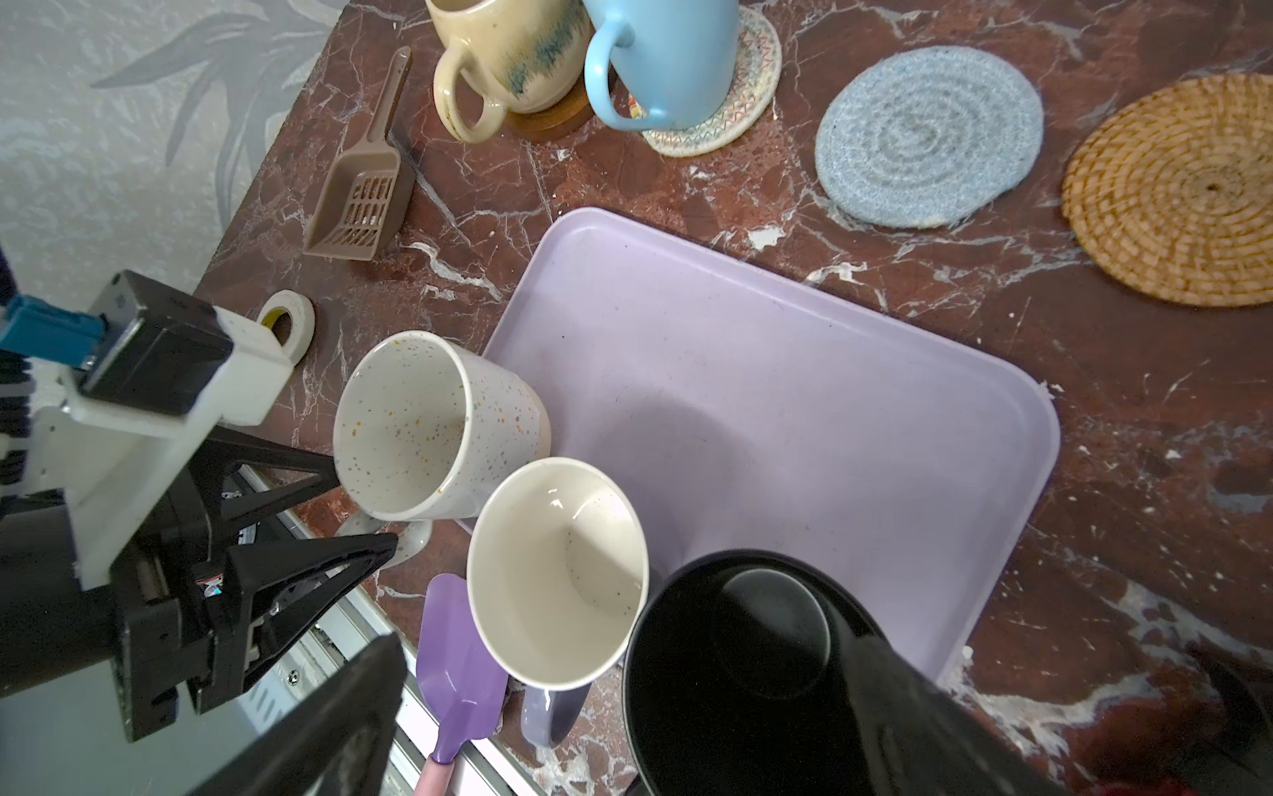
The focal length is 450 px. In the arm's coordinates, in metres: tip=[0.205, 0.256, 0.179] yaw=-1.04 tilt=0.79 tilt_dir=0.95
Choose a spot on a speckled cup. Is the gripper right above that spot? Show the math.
Speckled cup: pixel (439, 421)
Going straight down, the gripper lands at: (701, 591)
Gap right in the image ≈ -0.183 m
Gap up in the image ≈ 0.087 m
Image right, in the arm's axes = (cos(yaw), sin(yaw)) = (cos(-1.04), sin(-1.04)) = (0.506, -0.862)
Image up, in the arm's axes = (-sin(yaw), cos(yaw)) = (0.862, 0.506)
Move = gap right * image right + gap up * image up = -0.183 * (0.506, -0.862) + 0.087 * (0.862, 0.506) = (-0.018, 0.202) m
Target = tip + move = (0.205, 0.256) + (-0.018, 0.202) = (0.187, 0.458) m
Length of the move = sqrt((-0.018)^2 + 0.202^2) = 0.203 m
Lined up (within 0.02 m)? 0.203 >= 0.02, so no
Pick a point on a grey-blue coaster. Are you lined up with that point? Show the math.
Grey-blue coaster: pixel (930, 134)
Going straight down, the gripper lands at: (701, 591)
Gap right in the image ≈ 0.124 m
Gap up in the image ≈ 0.221 m
Image right, in the arm's axes = (cos(yaw), sin(yaw)) = (cos(-1.04), sin(-1.04)) = (0.506, -0.862)
Image up, in the arm's axes = (-sin(yaw), cos(yaw)) = (0.862, 0.506)
Move = gap right * image right + gap up * image up = 0.124 * (0.506, -0.862) + 0.221 * (0.862, 0.506) = (0.253, 0.005) m
Target = tip + move = (0.205, 0.256) + (0.253, 0.005) = (0.458, 0.261) m
Length of the move = sqrt(0.253^2 + 0.005^2) = 0.253 m
Lined up (within 0.02 m)? 0.253 >= 0.02, so no
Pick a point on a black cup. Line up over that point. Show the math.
Black cup: pixel (736, 694)
Going straight down, the gripper lands at: (701, 591)
Gap right in the image ≈ 0.002 m
Gap up in the image ≈ -0.051 m
Image right, in the arm's axes = (cos(yaw), sin(yaw)) = (cos(-1.04), sin(-1.04)) = (0.506, -0.862)
Image up, in the arm's axes = (-sin(yaw), cos(yaw)) = (0.862, 0.506)
Move = gap right * image right + gap up * image up = 0.002 * (0.506, -0.862) + (-0.051) * (0.862, 0.506) = (-0.043, -0.028) m
Target = tip + move = (0.205, 0.256) + (-0.043, -0.028) = (0.162, 0.228) m
Length of the move = sqrt((-0.043)^2 + (-0.028)^2) = 0.051 m
Lined up already (within 0.02 m)? 0.051 >= 0.02, so no
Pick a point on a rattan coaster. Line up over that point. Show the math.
Rattan coaster: pixel (1151, 208)
Going straight down, the gripper lands at: (701, 591)
Gap right in the image ≈ 0.203 m
Gap up in the image ≈ 0.159 m
Image right, in the arm's axes = (cos(yaw), sin(yaw)) = (cos(-1.04), sin(-1.04)) = (0.506, -0.862)
Image up, in the arm's axes = (-sin(yaw), cos(yaw)) = (0.862, 0.506)
Move = gap right * image right + gap up * image up = 0.203 * (0.506, -0.862) + 0.159 * (0.862, 0.506) = (0.240, -0.095) m
Target = tip + move = (0.205, 0.256) + (0.240, -0.095) = (0.445, 0.161) m
Length of the move = sqrt(0.240^2 + (-0.095)^2) = 0.258 m
Lined up already (within 0.02 m)? 0.258 >= 0.02, so no
